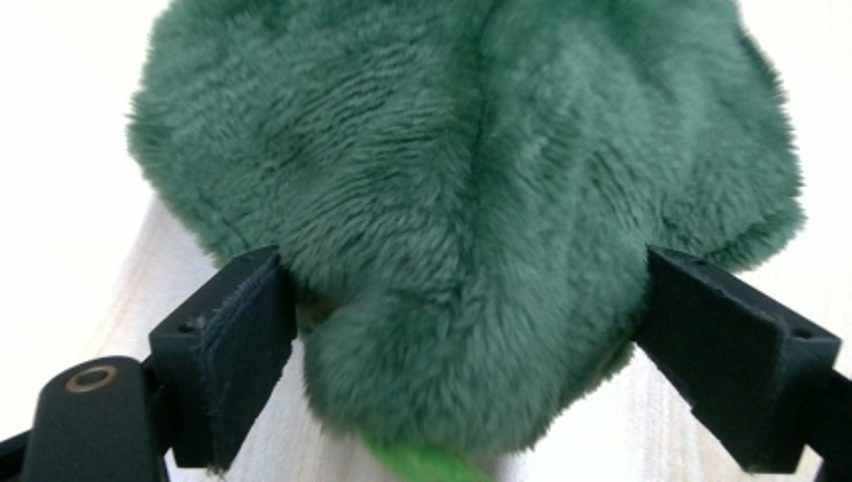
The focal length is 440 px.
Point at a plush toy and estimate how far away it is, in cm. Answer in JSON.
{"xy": [473, 211], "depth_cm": 7.4}
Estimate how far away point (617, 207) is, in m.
0.081
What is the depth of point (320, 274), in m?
0.074
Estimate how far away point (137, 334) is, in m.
0.133
